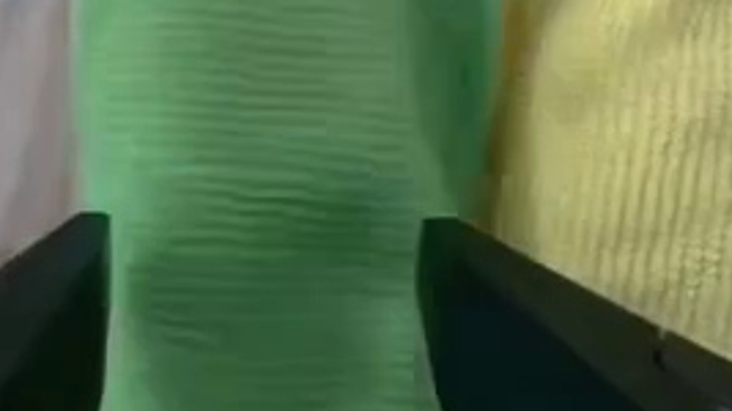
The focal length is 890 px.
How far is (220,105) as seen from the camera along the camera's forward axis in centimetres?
11.1

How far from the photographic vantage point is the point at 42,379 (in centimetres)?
7.0

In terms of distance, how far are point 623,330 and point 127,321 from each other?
5.9 centimetres

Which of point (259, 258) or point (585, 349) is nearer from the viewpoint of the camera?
point (585, 349)

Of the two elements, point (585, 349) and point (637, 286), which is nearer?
point (585, 349)

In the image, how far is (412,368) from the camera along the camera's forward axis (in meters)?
0.118

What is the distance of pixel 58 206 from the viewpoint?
161mm

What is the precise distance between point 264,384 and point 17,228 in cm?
7.2

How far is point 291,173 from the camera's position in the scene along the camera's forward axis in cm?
11.3

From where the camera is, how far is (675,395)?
0.234ft

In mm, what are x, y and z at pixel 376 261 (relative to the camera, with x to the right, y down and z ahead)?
(1, 7, 117)

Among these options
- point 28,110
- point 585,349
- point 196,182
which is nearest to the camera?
point 585,349

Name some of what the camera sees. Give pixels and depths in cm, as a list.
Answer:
- green towel (261, 154): 11.2 cm

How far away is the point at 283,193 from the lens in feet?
0.369

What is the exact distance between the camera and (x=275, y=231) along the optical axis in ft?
0.368

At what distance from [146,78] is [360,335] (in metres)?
0.043

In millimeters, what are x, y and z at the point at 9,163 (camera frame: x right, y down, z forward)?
(-68, -8, 162)
